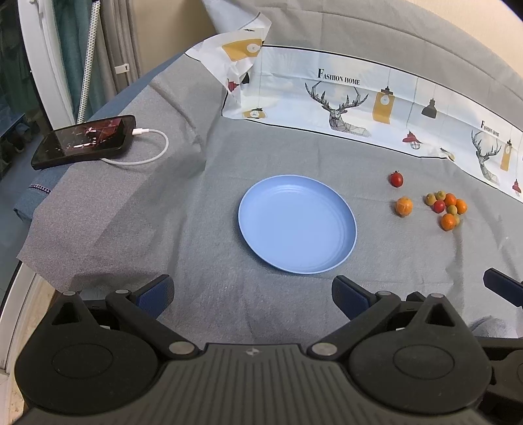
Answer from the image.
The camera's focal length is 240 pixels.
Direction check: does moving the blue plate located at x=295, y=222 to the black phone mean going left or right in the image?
left
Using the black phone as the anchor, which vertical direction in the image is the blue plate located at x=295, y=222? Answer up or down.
down
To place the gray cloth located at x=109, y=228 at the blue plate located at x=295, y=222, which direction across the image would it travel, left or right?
right
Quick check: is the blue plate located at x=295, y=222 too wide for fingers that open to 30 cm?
no
